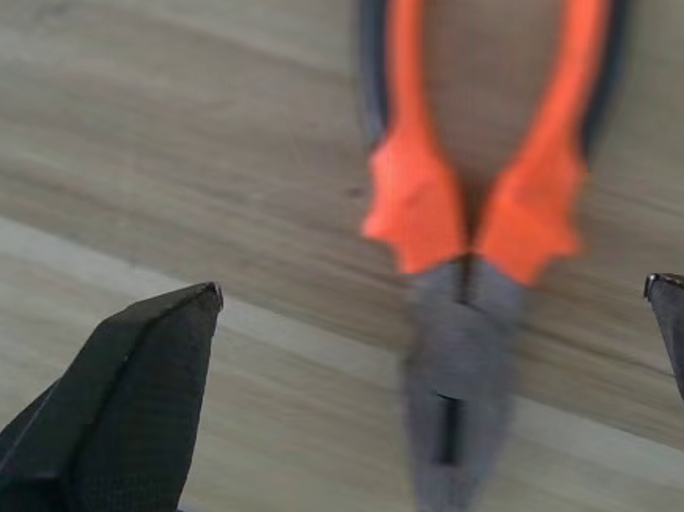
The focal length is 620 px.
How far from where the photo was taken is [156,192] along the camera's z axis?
14.7cm

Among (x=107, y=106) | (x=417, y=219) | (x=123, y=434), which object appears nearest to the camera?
(x=123, y=434)

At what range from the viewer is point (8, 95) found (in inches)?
5.90

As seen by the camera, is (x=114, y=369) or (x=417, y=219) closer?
(x=114, y=369)

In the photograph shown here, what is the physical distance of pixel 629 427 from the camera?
0.453 feet

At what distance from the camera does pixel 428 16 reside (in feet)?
0.42

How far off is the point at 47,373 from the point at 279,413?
60 millimetres

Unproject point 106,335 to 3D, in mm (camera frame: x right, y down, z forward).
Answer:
(-29, 10, 78)

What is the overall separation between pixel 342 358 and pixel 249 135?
0.06 metres

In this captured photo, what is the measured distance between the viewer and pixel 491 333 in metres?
0.12

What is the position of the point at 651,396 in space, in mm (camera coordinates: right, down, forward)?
(70, 32, 136)

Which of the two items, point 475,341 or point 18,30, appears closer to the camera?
point 475,341

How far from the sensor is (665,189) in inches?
4.97

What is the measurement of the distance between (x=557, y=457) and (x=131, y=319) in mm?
105

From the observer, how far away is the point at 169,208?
0.15 m

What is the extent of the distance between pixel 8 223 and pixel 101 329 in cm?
9.3

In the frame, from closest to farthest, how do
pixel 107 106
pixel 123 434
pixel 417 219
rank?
pixel 123 434 → pixel 417 219 → pixel 107 106

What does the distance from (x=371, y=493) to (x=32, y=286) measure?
98mm

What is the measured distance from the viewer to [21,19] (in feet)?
0.48

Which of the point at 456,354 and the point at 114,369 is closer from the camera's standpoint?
the point at 114,369

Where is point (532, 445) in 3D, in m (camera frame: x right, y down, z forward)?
(0.044, 0.044, 0.142)

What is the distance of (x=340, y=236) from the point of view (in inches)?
5.58

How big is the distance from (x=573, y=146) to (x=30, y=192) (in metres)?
0.12
